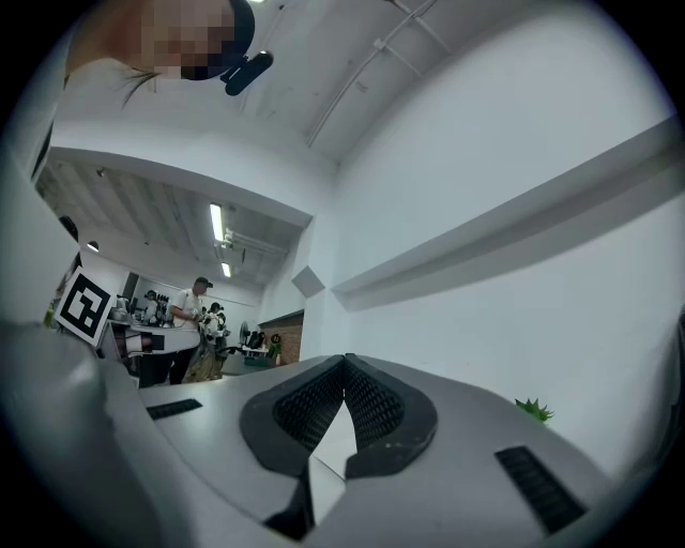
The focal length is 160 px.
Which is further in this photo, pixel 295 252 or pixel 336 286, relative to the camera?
pixel 295 252

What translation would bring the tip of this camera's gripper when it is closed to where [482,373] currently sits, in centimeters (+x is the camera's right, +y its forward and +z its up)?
(46.0, 27.7, -27.1)

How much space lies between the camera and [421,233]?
0.575 meters

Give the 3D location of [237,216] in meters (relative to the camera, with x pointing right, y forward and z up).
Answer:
(-2.074, 2.718, 1.123)

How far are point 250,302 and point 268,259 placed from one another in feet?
7.845

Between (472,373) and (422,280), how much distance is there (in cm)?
42.3

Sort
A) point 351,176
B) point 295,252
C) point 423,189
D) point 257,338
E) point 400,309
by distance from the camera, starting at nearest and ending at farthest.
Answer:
point 423,189
point 400,309
point 351,176
point 295,252
point 257,338

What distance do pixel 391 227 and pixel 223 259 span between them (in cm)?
449.1

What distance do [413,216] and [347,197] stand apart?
0.812 m

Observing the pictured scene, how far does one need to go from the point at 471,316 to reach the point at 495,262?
0.207 m

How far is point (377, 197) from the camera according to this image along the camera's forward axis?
902mm

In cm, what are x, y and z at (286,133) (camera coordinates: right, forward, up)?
(-67.1, 147.6, 165.1)

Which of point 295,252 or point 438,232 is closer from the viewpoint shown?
point 438,232

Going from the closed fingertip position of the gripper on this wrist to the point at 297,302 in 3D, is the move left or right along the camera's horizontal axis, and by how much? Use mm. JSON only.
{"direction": "left", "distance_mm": 543}

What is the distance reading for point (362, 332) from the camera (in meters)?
0.943

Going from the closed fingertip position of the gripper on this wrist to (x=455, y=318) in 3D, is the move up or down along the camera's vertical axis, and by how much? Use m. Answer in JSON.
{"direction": "down", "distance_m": 0.112}

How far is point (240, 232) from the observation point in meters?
3.135

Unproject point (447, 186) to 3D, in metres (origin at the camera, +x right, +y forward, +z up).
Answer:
(0.393, 0.506, 0.332)

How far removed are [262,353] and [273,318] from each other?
0.854m

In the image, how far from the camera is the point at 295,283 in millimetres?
1349

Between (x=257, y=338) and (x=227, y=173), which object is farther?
(x=257, y=338)

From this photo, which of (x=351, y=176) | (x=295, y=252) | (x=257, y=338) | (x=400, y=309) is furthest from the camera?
(x=257, y=338)

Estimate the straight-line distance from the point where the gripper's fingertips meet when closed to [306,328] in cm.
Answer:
121.4

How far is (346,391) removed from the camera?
0.098m

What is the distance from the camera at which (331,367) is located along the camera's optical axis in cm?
9.4

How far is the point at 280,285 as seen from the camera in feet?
9.743

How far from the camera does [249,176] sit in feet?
3.682
